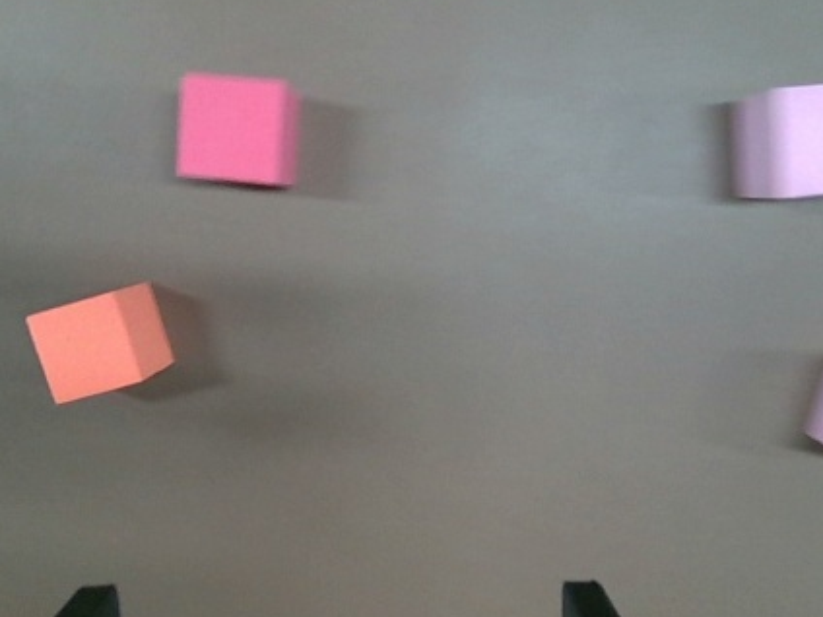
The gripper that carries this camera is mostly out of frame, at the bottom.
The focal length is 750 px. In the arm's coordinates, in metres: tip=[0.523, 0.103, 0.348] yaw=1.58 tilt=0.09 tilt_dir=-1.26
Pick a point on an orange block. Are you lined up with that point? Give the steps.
Orange block: at (101, 344)
Going straight down, the gripper lands at: (414, 334)
Error right in the image ~ -0.189 m
Error up in the image ~ 0.005 m
Image right, in the arm's axes = (cos(yaw), sin(yaw)) = (cos(1.58), sin(1.58)) = (-0.009, 1.000)
Image up, in the arm's axes = (-sin(yaw), cos(yaw)) = (-1.000, -0.009)
Move = error right * image right + error up * image up = -0.189 * (-0.009, 1.000) + 0.005 * (-1.000, -0.009) = (-0.003, -0.189) m
Target = tip + move = (0.523, 0.103) + (-0.003, -0.189) = (0.520, -0.086) m
Length of the move = sqrt((-0.003)**2 + (-0.189)**2) = 0.189 m
Lined up (within 0.02 m)? 0.189 >= 0.02, so no
